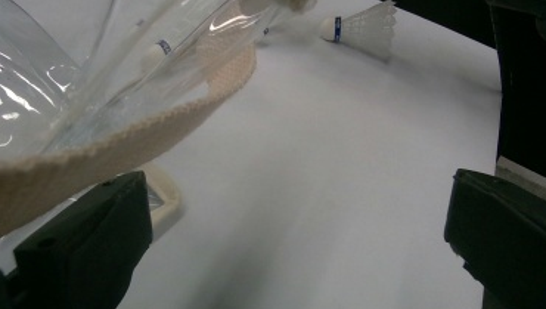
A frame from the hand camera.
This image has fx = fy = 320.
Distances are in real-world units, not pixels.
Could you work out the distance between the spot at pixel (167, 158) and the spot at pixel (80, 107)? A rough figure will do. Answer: about 7 centimetres
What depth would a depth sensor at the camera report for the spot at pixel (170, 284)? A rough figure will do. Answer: about 15 centimetres
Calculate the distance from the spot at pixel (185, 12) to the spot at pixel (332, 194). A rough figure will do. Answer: about 26 centimetres
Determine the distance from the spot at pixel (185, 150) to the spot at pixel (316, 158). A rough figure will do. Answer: about 9 centimetres
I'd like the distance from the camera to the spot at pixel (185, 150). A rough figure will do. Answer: about 21 centimetres
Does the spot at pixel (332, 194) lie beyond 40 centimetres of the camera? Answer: no
